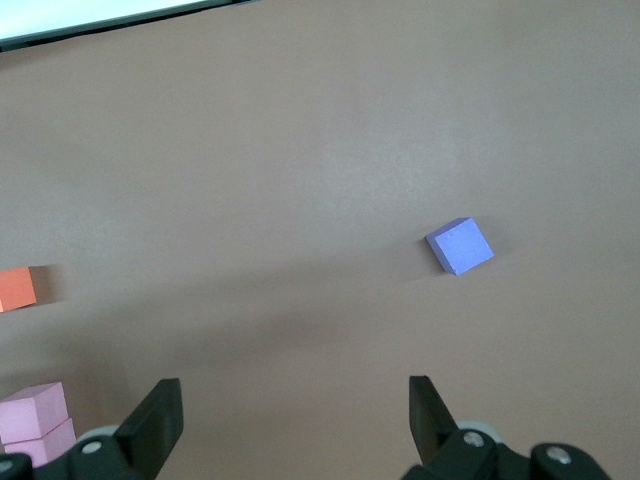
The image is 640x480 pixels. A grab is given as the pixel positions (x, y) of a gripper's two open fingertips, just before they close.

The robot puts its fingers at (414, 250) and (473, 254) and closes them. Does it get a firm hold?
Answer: No

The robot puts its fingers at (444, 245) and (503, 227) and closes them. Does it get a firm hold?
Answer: No

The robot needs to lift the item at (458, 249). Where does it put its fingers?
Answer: [[438, 221], [475, 268]]

